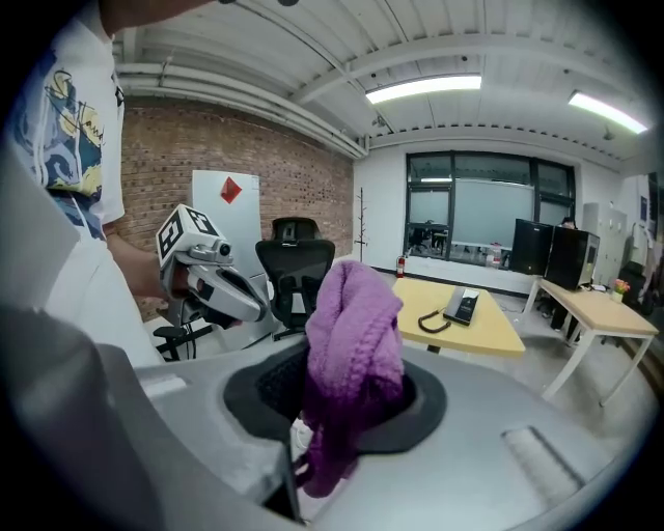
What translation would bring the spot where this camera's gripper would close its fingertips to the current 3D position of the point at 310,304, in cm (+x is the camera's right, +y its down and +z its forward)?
(-16.6, 21.5, 89.8)

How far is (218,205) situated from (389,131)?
9.738 ft

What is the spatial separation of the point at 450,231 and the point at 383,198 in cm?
140.0

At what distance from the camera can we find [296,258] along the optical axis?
90.3 centimetres

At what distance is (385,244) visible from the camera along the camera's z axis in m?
3.020

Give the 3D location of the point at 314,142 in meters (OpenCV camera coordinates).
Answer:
(-0.342, -1.858, 2.057)

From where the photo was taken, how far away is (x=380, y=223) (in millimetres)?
2987

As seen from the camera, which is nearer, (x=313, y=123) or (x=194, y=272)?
(x=194, y=272)

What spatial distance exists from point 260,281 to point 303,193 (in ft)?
4.869

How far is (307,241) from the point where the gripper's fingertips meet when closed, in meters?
0.776

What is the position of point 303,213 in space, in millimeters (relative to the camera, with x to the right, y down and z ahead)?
(-482, -723, 2167)

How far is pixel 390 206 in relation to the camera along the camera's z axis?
9.224ft

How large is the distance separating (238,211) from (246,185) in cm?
20.4

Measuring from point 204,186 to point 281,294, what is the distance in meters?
0.856

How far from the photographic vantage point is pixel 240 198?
0.953 m

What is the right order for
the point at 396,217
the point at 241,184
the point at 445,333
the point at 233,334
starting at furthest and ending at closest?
the point at 396,217
the point at 233,334
the point at 241,184
the point at 445,333

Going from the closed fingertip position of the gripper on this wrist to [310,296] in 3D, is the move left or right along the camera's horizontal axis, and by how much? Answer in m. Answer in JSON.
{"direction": "left", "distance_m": 0.167}

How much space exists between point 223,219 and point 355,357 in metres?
1.159

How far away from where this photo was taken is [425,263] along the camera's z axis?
265.6 centimetres

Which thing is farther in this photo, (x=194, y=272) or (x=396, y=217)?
(x=396, y=217)

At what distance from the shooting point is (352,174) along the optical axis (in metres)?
2.983

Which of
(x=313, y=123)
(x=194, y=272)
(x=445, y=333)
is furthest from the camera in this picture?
(x=313, y=123)

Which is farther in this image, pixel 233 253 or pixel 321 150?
pixel 321 150

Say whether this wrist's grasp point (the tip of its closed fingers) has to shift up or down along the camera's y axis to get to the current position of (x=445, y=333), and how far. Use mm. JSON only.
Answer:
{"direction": "down", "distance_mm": 186}

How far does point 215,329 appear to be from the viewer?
131.7cm

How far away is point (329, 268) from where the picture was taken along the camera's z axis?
0.951 meters

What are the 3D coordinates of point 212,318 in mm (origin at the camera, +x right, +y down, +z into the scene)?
(-169, 75, 174)
